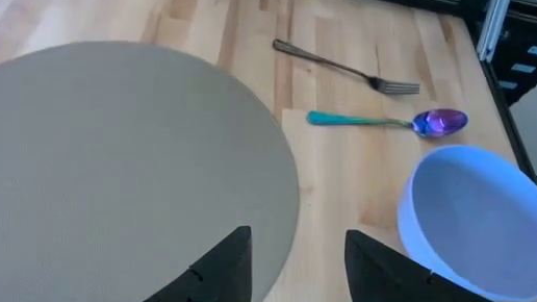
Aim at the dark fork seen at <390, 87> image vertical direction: up
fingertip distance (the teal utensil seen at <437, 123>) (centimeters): 37.7
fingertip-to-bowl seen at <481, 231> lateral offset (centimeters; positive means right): 21.3
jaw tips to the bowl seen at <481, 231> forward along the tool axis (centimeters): 22.4
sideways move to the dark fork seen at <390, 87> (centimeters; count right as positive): 15.0
